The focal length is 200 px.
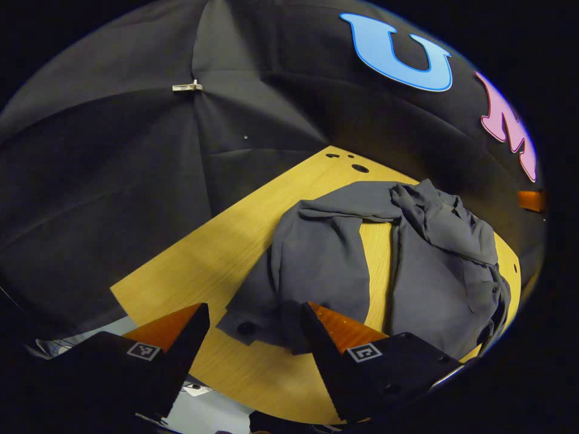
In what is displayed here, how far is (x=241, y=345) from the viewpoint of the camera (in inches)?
5.50

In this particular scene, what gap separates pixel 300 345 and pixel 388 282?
6.16 inches

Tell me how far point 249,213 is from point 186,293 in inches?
6.44

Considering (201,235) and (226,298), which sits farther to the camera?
(201,235)

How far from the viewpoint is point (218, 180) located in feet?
1.994

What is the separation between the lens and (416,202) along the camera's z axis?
0.350m

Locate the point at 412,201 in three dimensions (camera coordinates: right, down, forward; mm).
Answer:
(267, -38, 352)

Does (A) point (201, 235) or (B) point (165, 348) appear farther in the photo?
(A) point (201, 235)

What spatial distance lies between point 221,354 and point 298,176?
1.267 feet

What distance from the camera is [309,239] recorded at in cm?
26.5

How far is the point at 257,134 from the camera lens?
588 mm

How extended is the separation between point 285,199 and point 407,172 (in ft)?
1.572

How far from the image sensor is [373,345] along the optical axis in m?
0.070

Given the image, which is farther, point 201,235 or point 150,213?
point 150,213

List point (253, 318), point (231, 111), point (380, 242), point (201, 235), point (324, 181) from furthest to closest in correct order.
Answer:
point (231, 111) > point (324, 181) > point (380, 242) > point (201, 235) > point (253, 318)

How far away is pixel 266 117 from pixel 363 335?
2.158 ft

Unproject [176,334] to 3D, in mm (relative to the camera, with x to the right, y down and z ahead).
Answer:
(-61, 77, 77)

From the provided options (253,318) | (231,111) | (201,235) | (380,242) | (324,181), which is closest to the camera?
(253,318)

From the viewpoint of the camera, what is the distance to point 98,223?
341 millimetres

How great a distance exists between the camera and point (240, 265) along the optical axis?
8.55 inches

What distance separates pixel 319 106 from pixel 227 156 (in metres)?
0.360

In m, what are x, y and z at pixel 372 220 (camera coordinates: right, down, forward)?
(0.152, 0.007, 0.330)

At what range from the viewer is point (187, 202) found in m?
0.578
